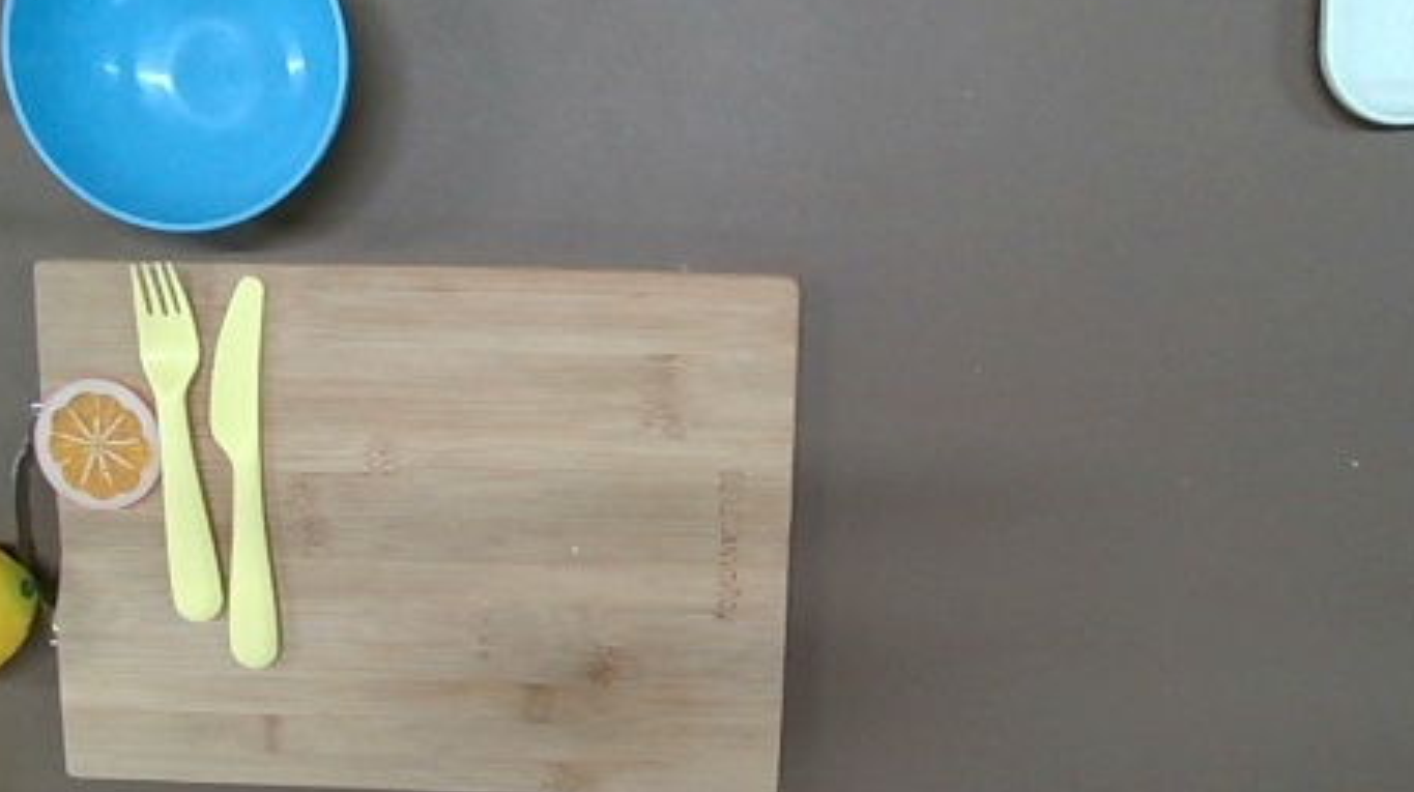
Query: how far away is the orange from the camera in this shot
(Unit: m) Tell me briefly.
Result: Around 0.522 m.
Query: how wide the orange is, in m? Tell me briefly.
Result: That'd be about 0.053 m.
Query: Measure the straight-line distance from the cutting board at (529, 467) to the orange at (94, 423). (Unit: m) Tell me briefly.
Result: 0.191 m or so.
